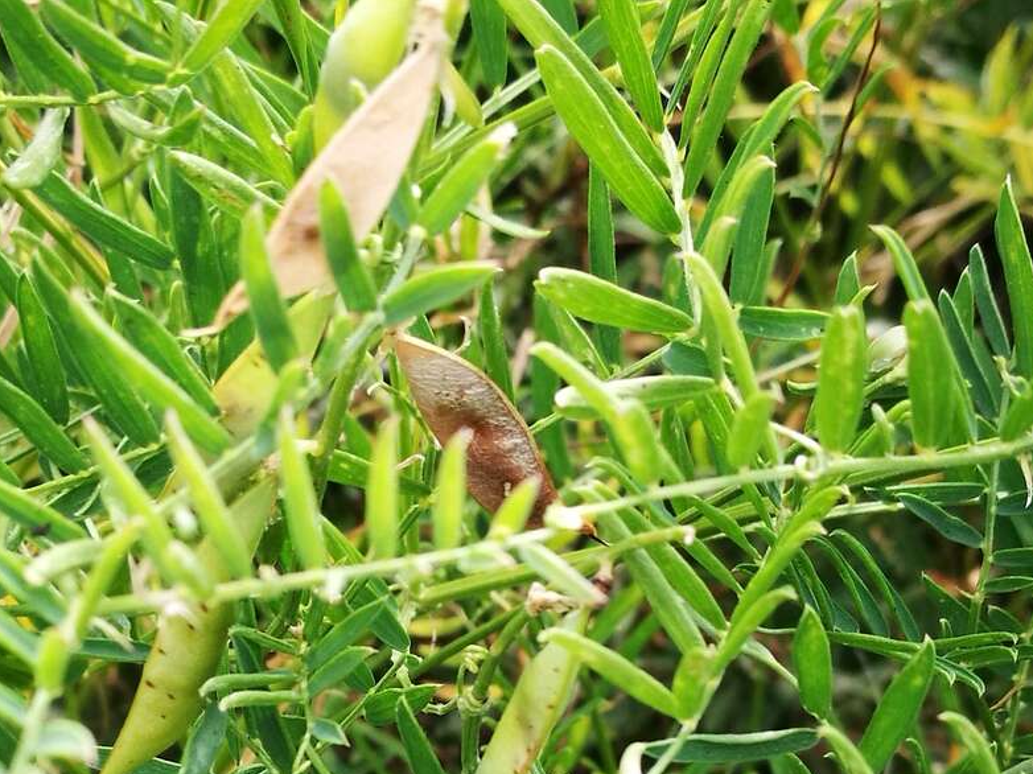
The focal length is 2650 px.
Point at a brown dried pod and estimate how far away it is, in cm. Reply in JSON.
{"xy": [480, 419], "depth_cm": 20.8}
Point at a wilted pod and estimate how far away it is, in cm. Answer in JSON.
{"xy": [518, 744], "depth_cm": 20.5}
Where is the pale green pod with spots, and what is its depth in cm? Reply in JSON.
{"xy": [182, 658], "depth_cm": 19.3}
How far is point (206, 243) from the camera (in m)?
0.216
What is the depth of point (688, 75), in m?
0.219
